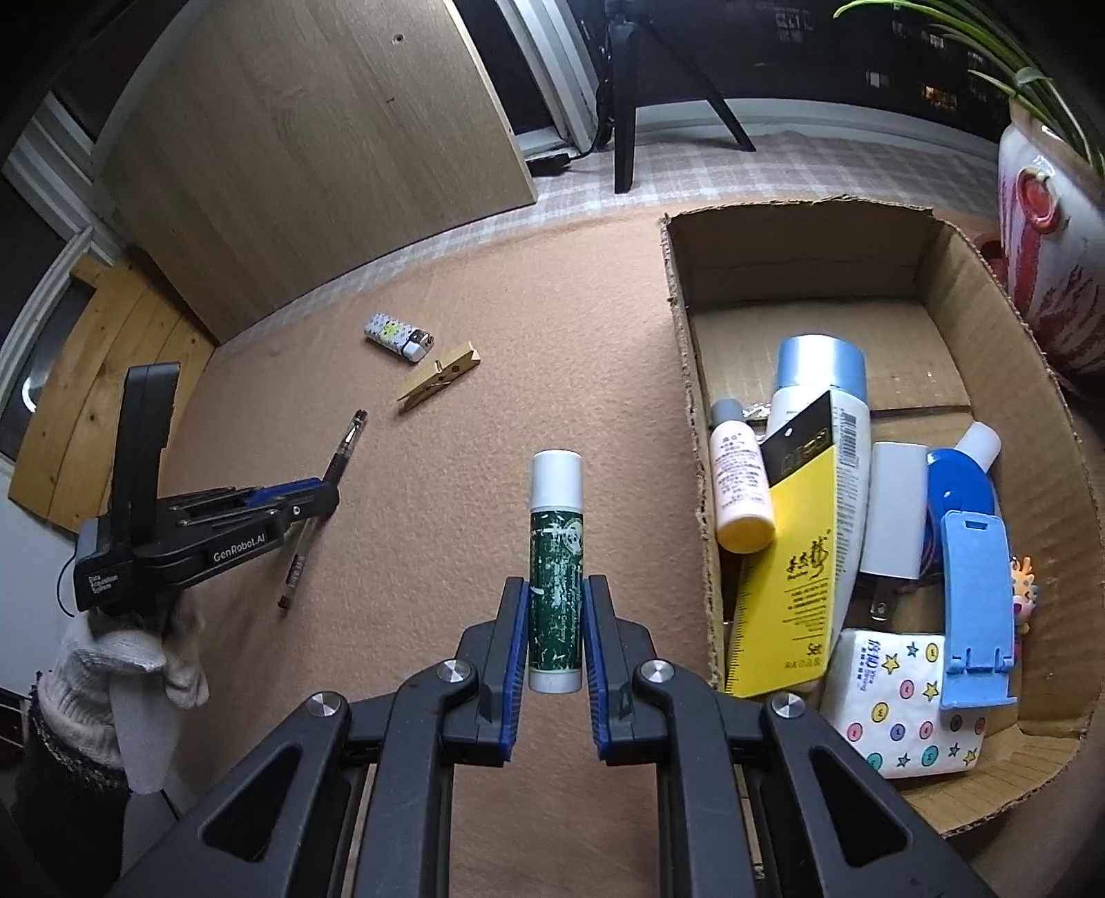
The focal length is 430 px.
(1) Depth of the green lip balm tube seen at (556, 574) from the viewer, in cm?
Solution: Somewhere near 11.1 centimeters.
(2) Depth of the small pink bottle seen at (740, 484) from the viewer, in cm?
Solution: Somewhere near 13.8 centimeters.
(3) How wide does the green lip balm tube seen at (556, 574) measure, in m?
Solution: It measures about 0.015 meters.
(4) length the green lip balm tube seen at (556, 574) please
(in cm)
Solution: That's around 6.8 centimeters.
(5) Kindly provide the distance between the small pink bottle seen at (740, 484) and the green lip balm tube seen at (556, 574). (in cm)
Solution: ~7.3 centimeters
